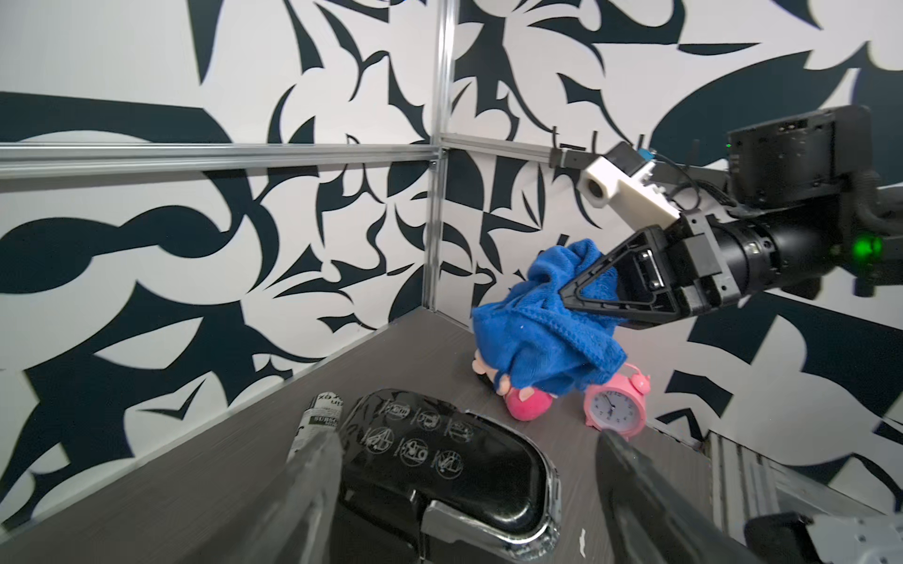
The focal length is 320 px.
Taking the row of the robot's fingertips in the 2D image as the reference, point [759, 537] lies below it.
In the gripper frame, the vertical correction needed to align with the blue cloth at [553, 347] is 1.9in down.
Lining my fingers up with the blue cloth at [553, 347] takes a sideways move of 2.4in right.
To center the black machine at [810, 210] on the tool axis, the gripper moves 10.1in right and 0.8in up.
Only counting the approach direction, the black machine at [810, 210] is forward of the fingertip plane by 6.4in.
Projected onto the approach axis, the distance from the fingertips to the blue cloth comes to 4.1in.
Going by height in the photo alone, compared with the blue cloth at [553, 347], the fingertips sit lower.
